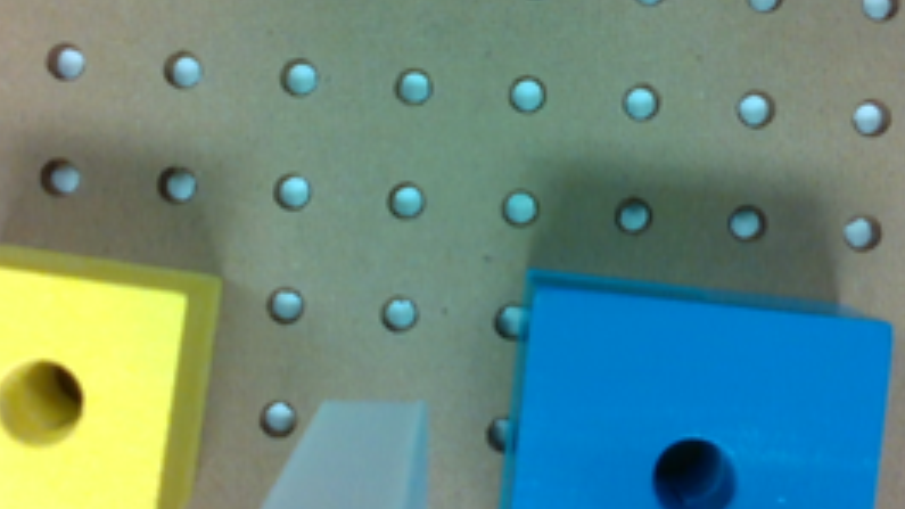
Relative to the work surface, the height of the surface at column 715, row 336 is 3 centimetres.
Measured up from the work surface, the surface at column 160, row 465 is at 3 centimetres.
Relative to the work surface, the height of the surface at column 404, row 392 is 0 centimetres.
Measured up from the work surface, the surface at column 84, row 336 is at 3 centimetres.
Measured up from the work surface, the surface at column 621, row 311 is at 3 centimetres.
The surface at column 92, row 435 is 3 centimetres above the work surface.
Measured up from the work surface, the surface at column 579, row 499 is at 3 centimetres.
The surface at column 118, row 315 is 3 centimetres above the work surface.
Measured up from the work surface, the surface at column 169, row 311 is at 3 centimetres.
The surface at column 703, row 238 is 0 centimetres above the work surface.
